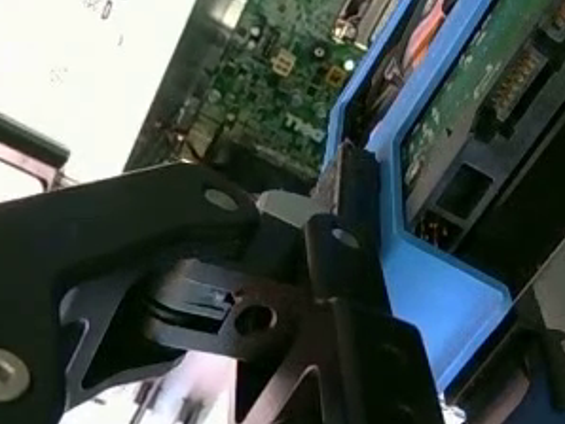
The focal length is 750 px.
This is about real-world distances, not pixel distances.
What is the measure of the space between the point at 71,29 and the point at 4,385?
0.270 metres

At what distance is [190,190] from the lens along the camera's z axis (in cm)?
10.9

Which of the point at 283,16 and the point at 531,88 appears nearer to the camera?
the point at 531,88

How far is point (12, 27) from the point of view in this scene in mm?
320

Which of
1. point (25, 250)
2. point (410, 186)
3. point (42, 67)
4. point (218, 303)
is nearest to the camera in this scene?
point (25, 250)

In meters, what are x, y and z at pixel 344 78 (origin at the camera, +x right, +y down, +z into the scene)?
(0.037, -0.078, 0.448)

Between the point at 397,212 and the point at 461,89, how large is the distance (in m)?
0.027

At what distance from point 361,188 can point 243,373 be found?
0.051 meters

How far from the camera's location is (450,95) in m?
0.146

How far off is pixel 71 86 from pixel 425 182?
0.743 feet

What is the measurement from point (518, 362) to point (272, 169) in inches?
13.92

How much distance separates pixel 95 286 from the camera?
90 millimetres

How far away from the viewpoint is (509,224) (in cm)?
13.1

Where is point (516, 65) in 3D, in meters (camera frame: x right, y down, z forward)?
(0.039, -0.024, 0.123)

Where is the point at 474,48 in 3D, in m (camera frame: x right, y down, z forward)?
(0.037, -0.031, 0.144)

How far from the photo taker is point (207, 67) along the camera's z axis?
1.531 ft

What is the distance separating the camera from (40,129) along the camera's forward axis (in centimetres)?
33.9

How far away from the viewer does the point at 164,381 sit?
58.6cm

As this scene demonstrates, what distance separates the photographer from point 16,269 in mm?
82

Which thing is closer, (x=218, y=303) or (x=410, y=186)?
(x=218, y=303)

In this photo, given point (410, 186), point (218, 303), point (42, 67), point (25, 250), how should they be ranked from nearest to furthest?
1. point (25, 250)
2. point (218, 303)
3. point (410, 186)
4. point (42, 67)

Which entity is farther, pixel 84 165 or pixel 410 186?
pixel 84 165

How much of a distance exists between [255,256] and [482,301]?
4.3 cm
